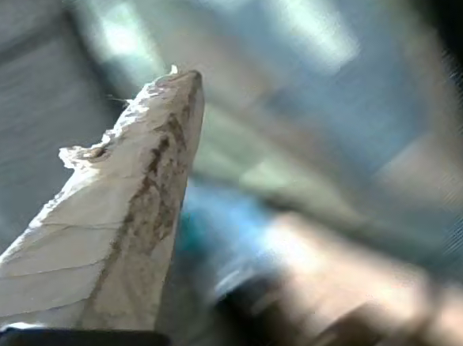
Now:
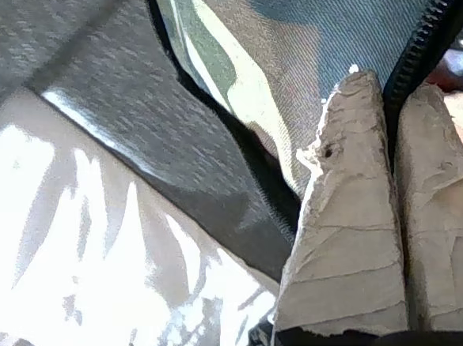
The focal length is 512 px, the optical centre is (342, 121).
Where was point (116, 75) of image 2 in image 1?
out of view
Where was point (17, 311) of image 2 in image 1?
out of view
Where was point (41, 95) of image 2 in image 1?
out of view
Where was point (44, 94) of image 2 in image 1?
out of view
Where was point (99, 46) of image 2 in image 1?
out of view
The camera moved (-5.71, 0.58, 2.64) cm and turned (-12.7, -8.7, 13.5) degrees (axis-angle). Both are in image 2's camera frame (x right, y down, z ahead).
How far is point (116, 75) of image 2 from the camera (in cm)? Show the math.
Same point in image 1: out of view, so can't triangulate
Depth ≈ 65.2 cm
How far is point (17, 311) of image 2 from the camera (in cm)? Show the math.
Same point in image 1: out of view, so can't triangulate
Depth ≈ 63.1 cm
